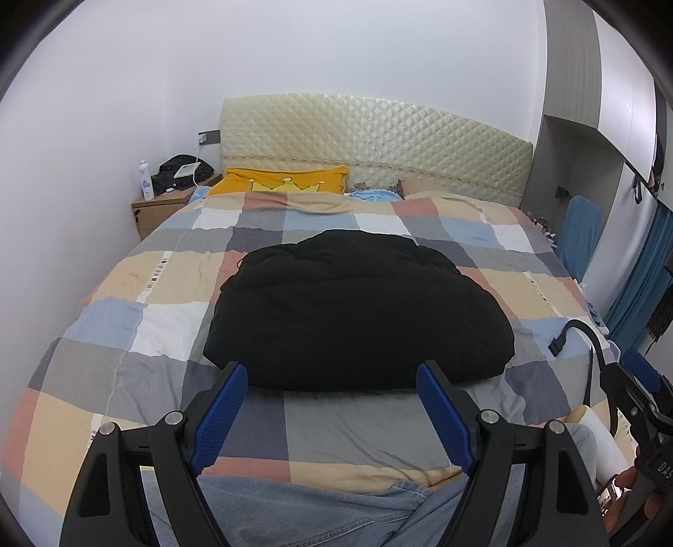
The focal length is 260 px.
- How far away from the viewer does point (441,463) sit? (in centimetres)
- 31.6 cm
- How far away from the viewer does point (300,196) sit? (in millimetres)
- 978 mm
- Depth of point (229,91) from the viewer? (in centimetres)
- 102.5 cm
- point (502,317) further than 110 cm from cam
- no
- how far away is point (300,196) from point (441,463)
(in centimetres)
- 97.6 cm
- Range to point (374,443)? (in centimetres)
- 34.3 cm
